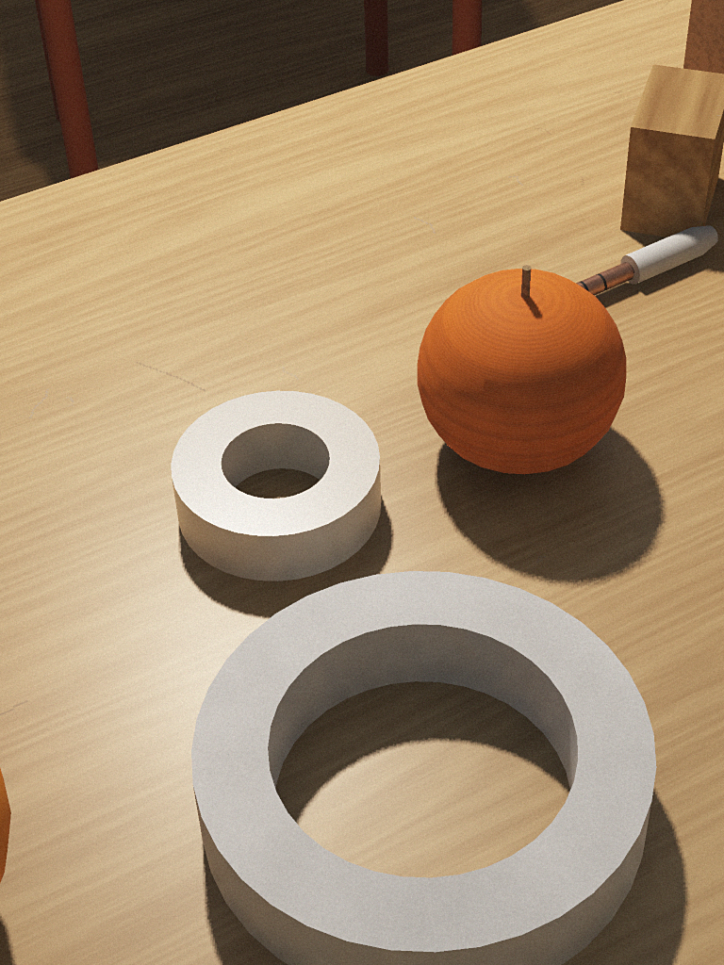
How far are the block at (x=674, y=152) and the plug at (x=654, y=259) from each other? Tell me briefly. Around 37 millimetres, point to point.
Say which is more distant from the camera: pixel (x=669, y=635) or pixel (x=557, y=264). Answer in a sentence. That would be pixel (x=557, y=264).
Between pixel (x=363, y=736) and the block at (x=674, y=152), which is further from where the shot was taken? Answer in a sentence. I think the block at (x=674, y=152).
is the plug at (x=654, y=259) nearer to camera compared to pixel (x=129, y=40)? yes
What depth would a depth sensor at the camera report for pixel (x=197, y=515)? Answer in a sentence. The depth is 469 millimetres.
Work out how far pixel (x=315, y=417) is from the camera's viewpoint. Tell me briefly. About 496 millimetres.
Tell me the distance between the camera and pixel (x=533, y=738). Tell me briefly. About 434 millimetres from the camera.
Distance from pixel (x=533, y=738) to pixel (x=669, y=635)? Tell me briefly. Roughly 53 millimetres.
